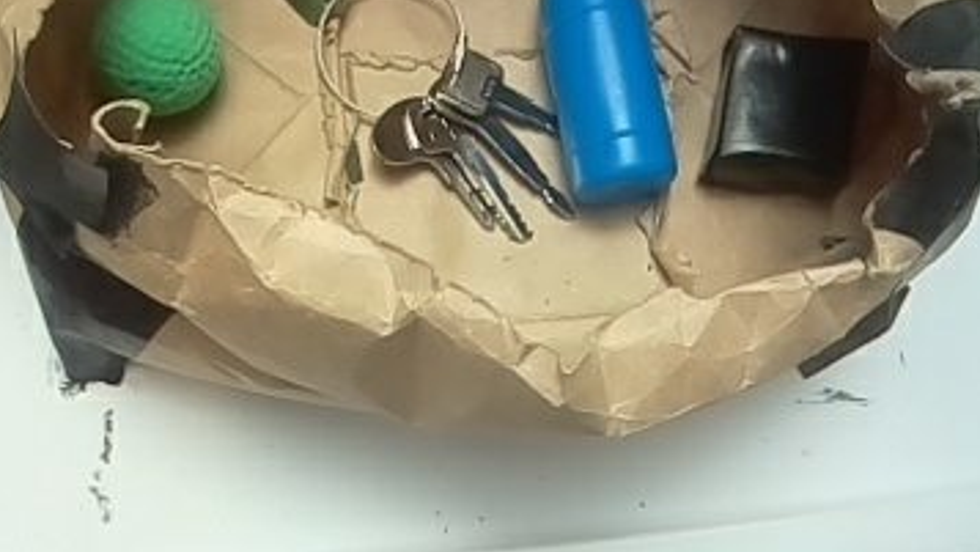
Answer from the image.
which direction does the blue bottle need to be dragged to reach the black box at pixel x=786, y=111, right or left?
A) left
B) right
B
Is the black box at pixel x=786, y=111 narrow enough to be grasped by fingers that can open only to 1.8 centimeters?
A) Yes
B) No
B
